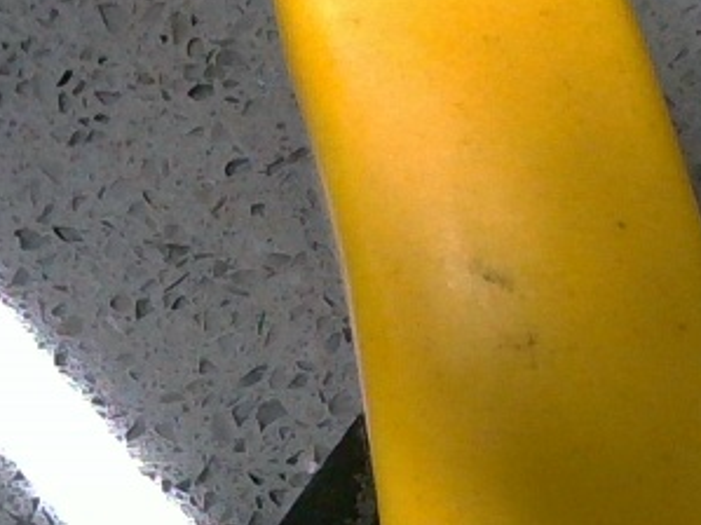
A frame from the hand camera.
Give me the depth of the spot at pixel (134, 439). About 11.8cm from the camera.
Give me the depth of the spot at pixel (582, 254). About 6.9cm from the camera.
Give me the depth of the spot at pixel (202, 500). About 11.6cm from the camera.
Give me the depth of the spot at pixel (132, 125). About 12.4cm from the camera.
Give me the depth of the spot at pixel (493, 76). About 7.1cm from the camera.
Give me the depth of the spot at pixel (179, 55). About 12.5cm from the camera.
